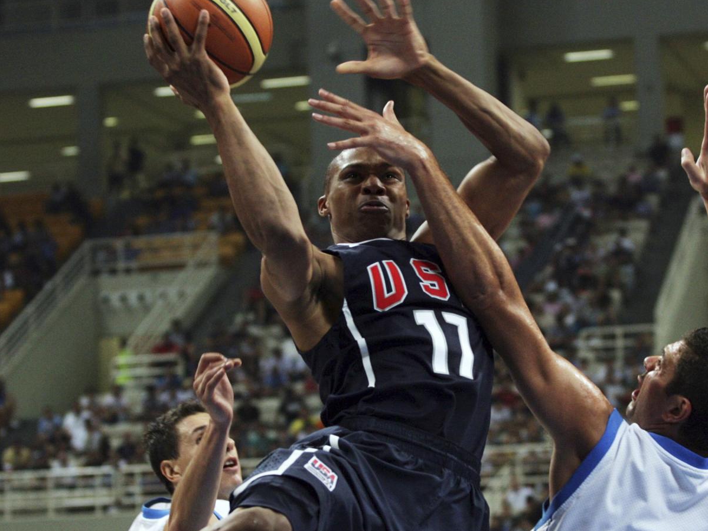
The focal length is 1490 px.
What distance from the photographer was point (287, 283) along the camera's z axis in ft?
15.1

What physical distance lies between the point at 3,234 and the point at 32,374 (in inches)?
197

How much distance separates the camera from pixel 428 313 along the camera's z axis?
15.4 ft

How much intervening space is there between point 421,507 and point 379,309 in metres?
0.65

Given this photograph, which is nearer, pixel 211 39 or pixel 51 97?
pixel 211 39

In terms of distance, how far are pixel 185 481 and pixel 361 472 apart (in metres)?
1.23

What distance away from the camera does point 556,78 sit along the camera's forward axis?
35872 millimetres

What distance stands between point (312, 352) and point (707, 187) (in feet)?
5.06

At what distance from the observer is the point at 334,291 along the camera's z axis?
15.7 feet

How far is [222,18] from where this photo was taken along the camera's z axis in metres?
5.15

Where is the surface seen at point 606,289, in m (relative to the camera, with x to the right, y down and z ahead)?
(4.27, 0.40, 25.02)

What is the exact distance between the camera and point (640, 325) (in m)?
24.0

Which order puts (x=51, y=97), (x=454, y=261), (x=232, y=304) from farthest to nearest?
(x=51, y=97)
(x=232, y=304)
(x=454, y=261)

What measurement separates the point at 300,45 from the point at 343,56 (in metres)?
2.01

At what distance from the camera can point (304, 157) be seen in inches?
1586

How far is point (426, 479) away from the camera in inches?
177

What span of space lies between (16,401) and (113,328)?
3396 millimetres

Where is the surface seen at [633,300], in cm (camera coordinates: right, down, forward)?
(482, 60, 2547)

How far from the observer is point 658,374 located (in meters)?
4.39

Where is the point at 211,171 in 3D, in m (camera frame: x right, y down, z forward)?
(-3.25, -2.14, 34.20)

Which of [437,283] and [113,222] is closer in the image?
[437,283]

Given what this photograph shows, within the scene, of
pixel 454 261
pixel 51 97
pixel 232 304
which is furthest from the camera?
pixel 51 97

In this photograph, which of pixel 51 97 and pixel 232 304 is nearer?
pixel 232 304
